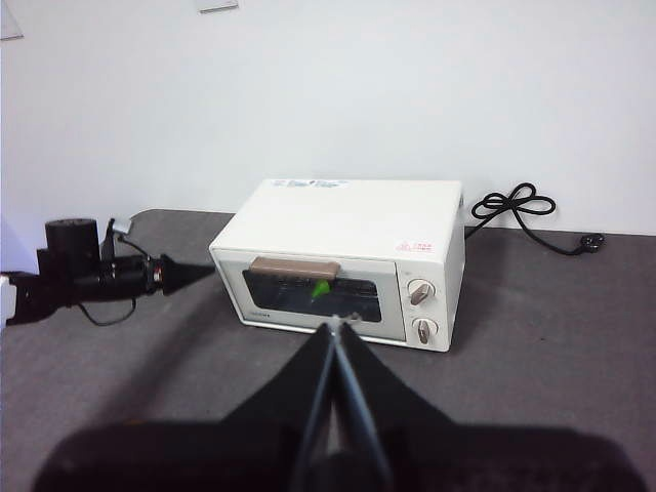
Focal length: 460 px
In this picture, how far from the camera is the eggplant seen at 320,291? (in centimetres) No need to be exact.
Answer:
about 69 centimetres
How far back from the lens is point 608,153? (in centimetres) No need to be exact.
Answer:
about 80 centimetres
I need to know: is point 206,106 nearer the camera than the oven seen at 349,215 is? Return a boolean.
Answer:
false
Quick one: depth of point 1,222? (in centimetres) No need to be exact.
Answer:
about 147 centimetres
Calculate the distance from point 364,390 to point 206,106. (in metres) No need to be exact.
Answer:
about 1.01 metres
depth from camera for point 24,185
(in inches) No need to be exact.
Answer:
about 53 inches
